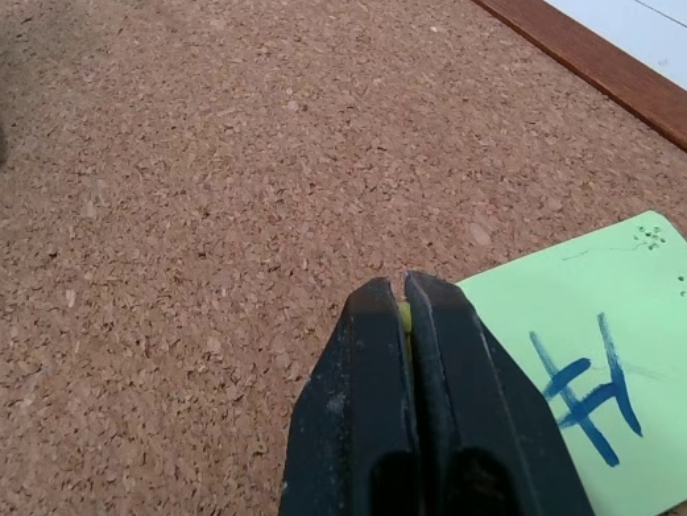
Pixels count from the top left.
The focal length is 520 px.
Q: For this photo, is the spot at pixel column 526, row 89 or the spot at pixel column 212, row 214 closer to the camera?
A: The spot at pixel column 212, row 214.
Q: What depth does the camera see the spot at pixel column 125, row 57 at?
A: 16.5 cm.
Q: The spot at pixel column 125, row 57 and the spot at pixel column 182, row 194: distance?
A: 6.8 cm.
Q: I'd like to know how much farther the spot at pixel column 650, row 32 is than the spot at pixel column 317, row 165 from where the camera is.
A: 4.6 cm.
